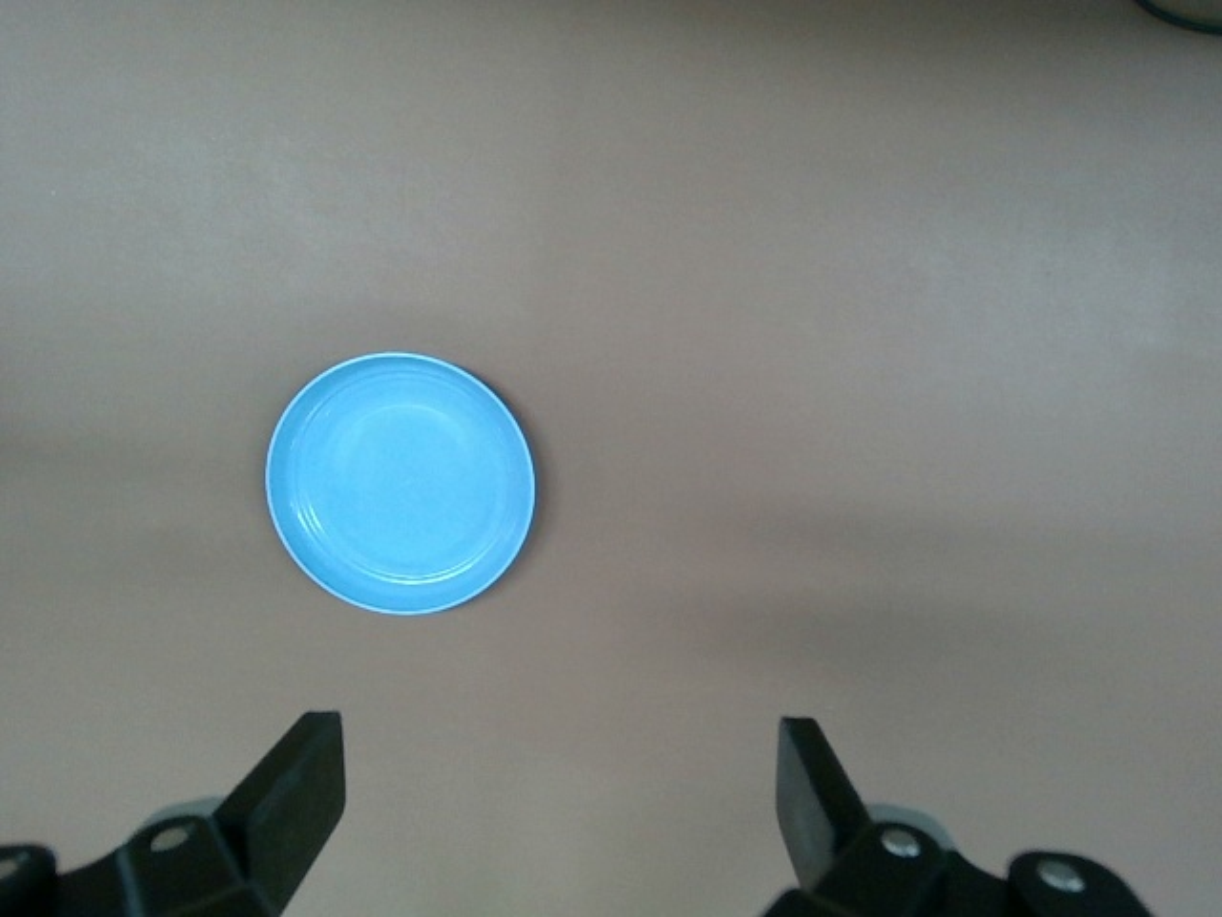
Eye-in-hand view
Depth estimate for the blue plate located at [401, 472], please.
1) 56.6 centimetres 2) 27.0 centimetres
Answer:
1)
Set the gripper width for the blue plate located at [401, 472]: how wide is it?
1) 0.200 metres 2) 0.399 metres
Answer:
1)
